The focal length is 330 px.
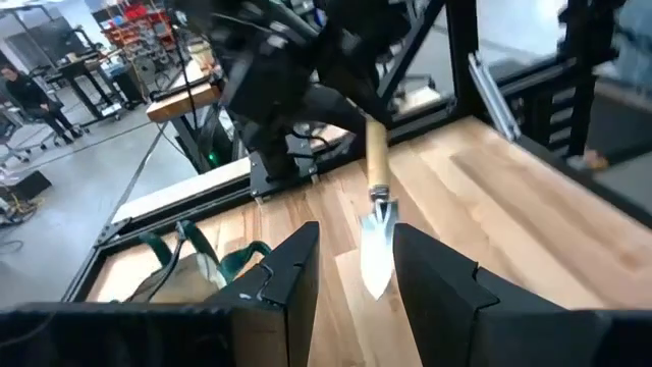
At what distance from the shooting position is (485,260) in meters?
0.364

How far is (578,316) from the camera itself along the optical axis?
0.121 ft

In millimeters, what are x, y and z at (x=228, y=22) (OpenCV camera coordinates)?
(-76, -125, 252)

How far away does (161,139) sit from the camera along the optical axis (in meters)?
3.697

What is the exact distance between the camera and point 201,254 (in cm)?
29.5

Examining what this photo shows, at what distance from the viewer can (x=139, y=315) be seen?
36mm

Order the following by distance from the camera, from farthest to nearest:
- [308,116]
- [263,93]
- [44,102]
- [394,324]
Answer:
[44,102] → [394,324] → [308,116] → [263,93]

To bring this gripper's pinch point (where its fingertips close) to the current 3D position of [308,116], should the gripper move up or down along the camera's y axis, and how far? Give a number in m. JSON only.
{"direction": "up", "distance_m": 0.080}

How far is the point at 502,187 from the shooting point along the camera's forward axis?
442 mm

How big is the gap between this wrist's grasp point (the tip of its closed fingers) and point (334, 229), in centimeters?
37.5

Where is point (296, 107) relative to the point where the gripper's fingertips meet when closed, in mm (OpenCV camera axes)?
(-37, -86, 171)

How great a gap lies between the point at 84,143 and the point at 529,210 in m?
5.529

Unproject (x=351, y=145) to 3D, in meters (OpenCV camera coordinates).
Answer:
(0.043, -0.073, 0.595)

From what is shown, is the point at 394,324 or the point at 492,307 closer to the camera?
the point at 492,307

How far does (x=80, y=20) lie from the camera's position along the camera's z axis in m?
4.271

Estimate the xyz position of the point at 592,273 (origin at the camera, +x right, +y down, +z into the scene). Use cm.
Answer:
(25.6, 8.5, 31.6)

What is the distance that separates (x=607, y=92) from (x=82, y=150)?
17.796ft

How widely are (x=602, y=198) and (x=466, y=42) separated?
303 mm

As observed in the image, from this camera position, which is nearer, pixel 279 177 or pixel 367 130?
pixel 367 130

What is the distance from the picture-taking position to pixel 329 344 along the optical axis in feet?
1.135

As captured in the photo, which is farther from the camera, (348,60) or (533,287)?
(533,287)

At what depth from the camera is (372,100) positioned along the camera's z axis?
28.5 cm

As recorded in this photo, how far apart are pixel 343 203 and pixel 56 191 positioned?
4127 millimetres

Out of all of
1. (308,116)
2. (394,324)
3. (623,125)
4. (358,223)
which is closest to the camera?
(308,116)

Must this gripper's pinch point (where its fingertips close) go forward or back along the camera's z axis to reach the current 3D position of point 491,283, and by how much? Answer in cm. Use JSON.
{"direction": "back", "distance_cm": 4.4}

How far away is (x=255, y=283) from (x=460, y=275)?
43 millimetres

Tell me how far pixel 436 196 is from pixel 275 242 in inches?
9.70
